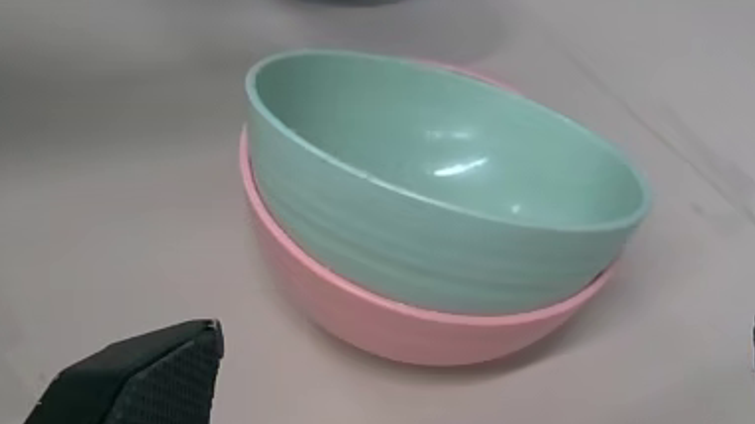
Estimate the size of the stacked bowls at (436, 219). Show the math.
Real span ≈ 11.6 cm
Opposite edges: (250, 124), (589, 297)
Span in the image = √((589 − 250)² + (297 − 124)²) = 381 px
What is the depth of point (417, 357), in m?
0.251
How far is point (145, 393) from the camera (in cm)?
7.7
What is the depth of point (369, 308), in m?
0.231
